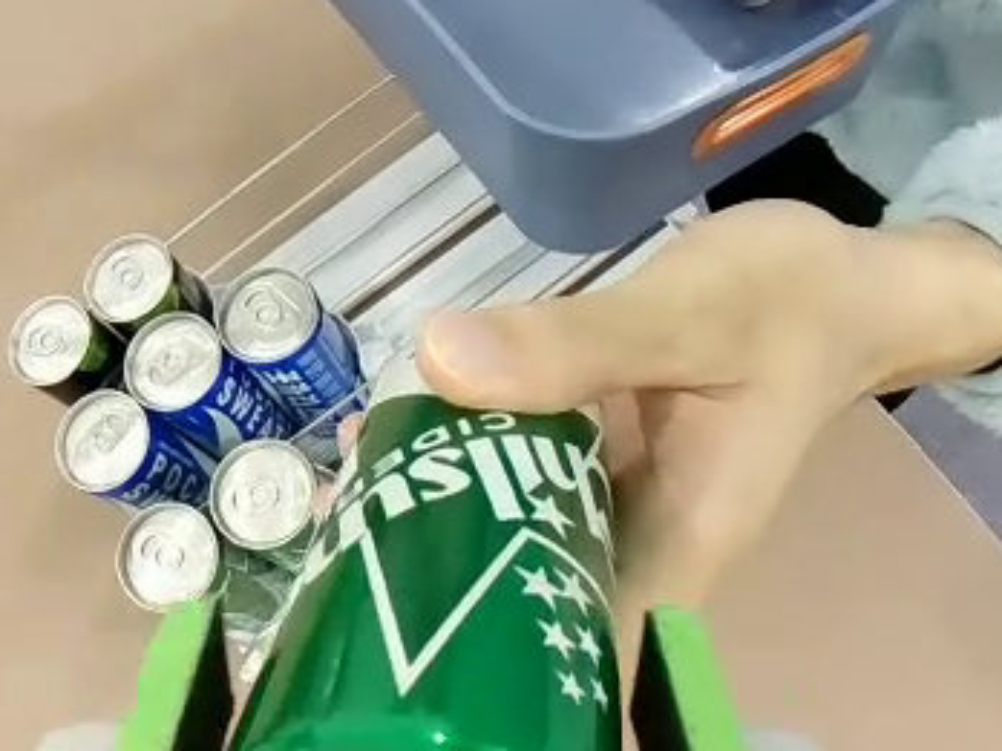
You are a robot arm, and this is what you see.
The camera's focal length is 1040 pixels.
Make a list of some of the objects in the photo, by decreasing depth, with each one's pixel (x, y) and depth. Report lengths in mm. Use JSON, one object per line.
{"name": "silver can", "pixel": [136, 280], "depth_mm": 542}
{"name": "silver can", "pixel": [59, 349], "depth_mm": 536}
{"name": "blue can", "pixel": [274, 320], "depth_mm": 501}
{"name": "blue can", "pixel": [179, 369], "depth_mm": 499}
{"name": "blue can", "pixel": [107, 444], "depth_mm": 494}
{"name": "silver can", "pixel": [263, 499], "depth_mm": 471}
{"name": "silver can", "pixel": [171, 553], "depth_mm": 468}

